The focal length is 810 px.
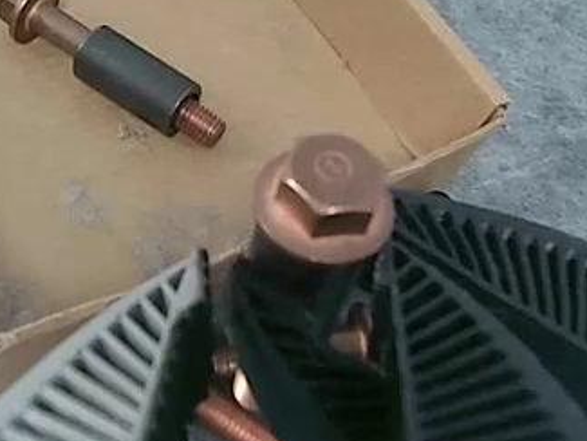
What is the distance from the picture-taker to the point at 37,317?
204 mm

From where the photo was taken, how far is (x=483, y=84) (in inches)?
8.85

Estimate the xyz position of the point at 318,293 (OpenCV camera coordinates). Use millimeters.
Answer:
(4, 10, 116)

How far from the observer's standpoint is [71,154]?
22.8cm

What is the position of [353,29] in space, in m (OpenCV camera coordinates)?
(0.019, -0.061, 0.255)

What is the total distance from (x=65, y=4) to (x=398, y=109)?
10.9 cm

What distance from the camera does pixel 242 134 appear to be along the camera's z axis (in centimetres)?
24.2

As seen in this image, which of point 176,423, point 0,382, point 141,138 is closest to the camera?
point 176,423

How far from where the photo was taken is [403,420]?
0.306 feet

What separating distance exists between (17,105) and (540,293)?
0.162 m

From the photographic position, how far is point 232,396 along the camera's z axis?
19.3 cm

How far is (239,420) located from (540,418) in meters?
0.110

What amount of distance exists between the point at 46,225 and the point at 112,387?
0.127m

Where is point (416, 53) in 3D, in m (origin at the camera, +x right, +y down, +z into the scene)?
(0.036, -0.049, 0.238)

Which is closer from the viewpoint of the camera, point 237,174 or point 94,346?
point 94,346

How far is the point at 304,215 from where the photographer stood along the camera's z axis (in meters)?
0.111

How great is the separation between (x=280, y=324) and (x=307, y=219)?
16 mm

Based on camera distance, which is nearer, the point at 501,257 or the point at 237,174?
the point at 501,257

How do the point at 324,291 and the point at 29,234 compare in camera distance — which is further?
the point at 29,234

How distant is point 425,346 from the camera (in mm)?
104

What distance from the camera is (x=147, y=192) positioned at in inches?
8.94

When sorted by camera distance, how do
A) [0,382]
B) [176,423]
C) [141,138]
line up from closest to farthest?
1. [176,423]
2. [0,382]
3. [141,138]

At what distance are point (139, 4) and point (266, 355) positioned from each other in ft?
0.569
